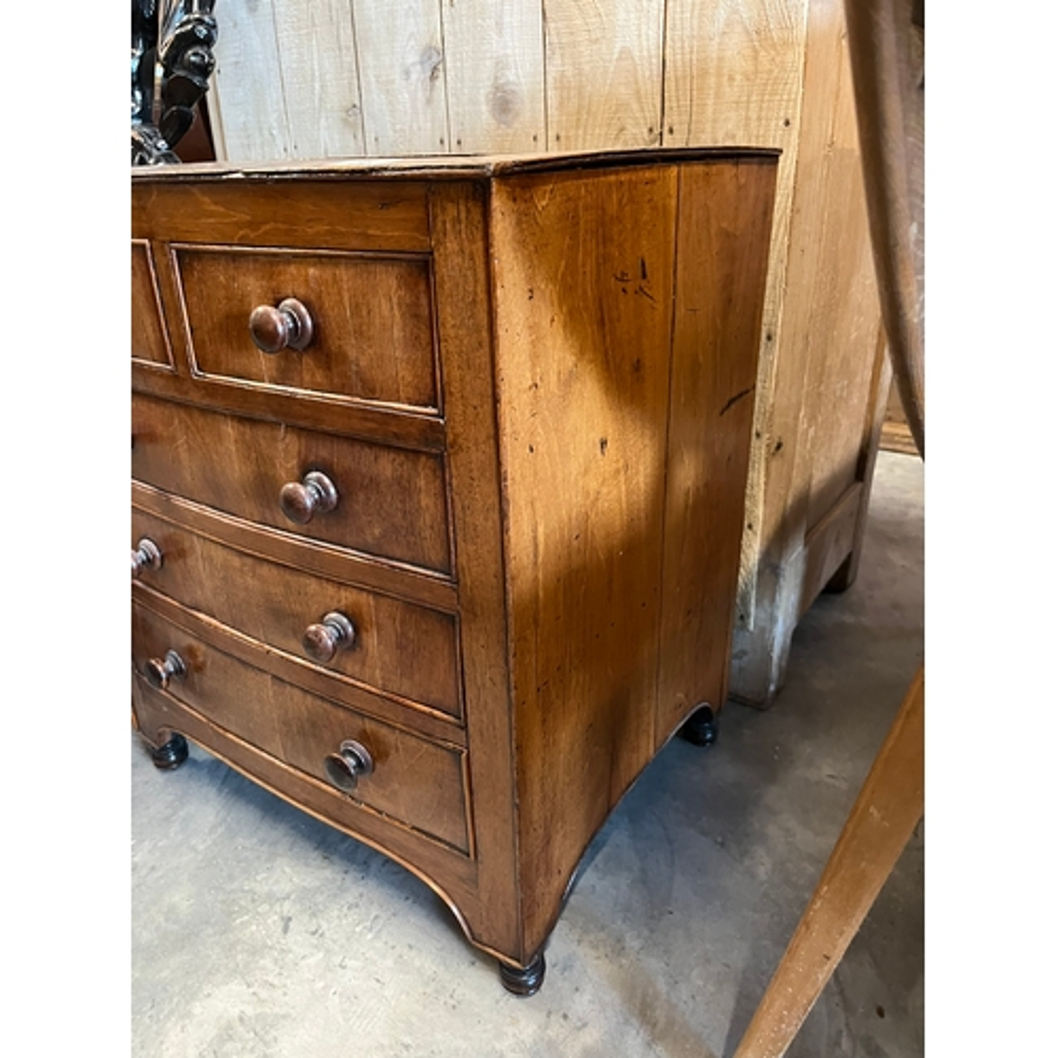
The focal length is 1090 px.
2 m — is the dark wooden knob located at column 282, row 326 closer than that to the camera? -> yes
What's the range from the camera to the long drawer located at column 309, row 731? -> The camera is 1.410 m from the long drawer located at column 309, row 731.
